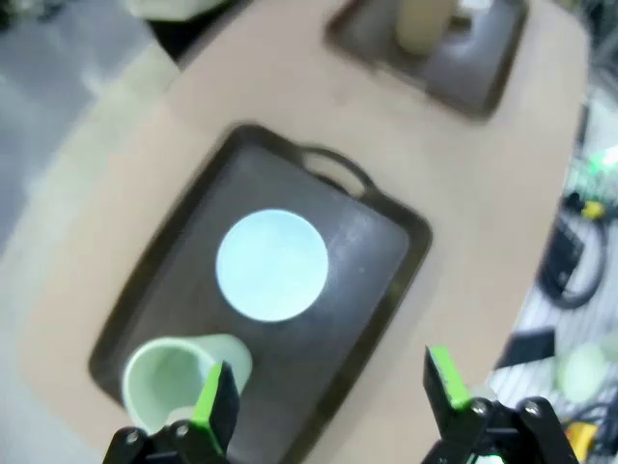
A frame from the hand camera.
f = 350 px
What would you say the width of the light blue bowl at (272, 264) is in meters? ~0.116 meters
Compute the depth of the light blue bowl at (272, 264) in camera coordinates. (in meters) ~0.354 meters
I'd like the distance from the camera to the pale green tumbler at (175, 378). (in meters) ~0.312 meters
